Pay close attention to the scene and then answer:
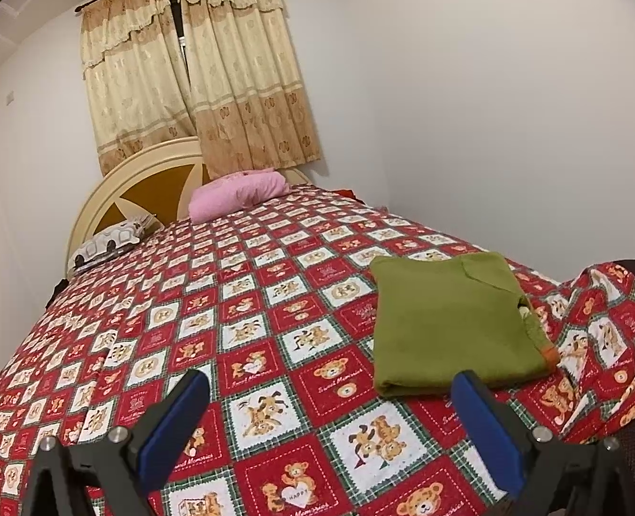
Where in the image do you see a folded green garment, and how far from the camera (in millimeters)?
[451, 326], 290 millimeters

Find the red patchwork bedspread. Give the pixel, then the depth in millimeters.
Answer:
(260,345), 412 millimeters

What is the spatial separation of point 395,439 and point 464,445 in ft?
0.22

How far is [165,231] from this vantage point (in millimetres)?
1608

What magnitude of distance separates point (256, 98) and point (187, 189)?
76.4cm

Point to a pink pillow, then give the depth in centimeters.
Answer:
(237, 193), 143.8 centimeters

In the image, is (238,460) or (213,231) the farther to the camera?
(213,231)

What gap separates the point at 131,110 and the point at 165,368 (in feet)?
6.28

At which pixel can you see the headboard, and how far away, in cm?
[146, 179], 165.8 cm

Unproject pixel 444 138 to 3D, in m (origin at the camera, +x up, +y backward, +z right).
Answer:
(0.728, -1.508, 0.739)

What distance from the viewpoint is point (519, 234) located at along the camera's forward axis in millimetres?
1254

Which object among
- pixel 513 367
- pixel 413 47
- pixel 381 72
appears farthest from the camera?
pixel 381 72

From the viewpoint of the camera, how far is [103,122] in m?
1.44

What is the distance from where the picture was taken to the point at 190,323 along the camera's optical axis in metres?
0.53

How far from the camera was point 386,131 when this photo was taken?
6.552 feet

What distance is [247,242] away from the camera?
0.93 metres

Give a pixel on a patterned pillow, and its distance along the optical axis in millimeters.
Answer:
[113, 243], 1378 millimeters

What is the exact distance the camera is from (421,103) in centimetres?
156.1

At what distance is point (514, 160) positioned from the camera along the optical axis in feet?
3.67

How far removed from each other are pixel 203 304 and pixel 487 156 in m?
1.47

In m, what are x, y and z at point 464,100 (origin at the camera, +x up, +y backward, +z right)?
(0.865, -1.251, 0.764)

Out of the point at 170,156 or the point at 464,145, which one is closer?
the point at 464,145
